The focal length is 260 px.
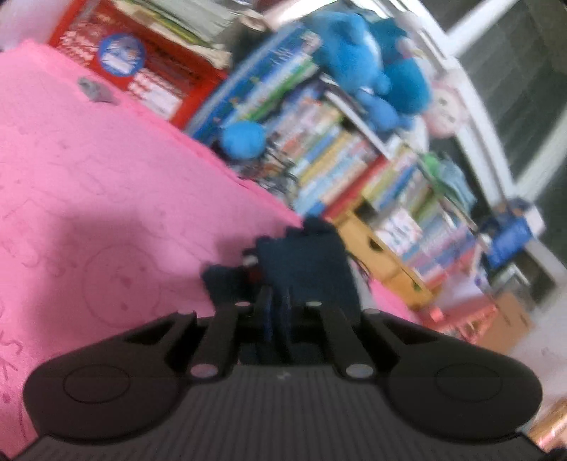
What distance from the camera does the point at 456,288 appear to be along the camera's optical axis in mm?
674

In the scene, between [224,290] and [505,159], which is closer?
[224,290]

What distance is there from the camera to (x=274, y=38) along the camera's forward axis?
34.5cm

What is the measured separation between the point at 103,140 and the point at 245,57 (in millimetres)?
261

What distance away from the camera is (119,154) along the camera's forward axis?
0.251m

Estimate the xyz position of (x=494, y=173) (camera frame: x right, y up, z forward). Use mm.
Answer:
(753, 192, 703)

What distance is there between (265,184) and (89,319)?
405mm

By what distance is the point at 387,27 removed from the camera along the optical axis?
374 mm

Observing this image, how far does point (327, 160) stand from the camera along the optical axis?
528 millimetres

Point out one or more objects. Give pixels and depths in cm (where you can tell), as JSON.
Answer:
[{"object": "bookshelf", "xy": [354, 170], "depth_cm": 53.5}, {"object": "red crate", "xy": [149, 67], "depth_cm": 32.8}, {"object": "navy cloth", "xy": [305, 262]}, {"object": "blanket", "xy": [106, 213], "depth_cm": 18.6}]

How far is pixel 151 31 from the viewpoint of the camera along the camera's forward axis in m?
0.247

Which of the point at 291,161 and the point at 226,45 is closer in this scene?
the point at 226,45

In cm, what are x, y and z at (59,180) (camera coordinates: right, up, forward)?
(-18.6, 3.9, 15.9)

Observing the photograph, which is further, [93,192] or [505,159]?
[505,159]

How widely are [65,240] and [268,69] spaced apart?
383 mm

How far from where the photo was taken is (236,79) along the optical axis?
0.379m

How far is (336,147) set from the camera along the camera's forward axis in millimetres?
515

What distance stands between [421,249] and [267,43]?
0.616m
